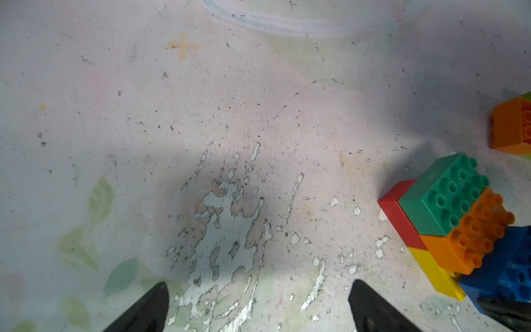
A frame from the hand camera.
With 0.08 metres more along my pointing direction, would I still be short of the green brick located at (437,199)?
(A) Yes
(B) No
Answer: (B) No
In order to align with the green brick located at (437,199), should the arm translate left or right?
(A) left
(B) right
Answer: (B) right
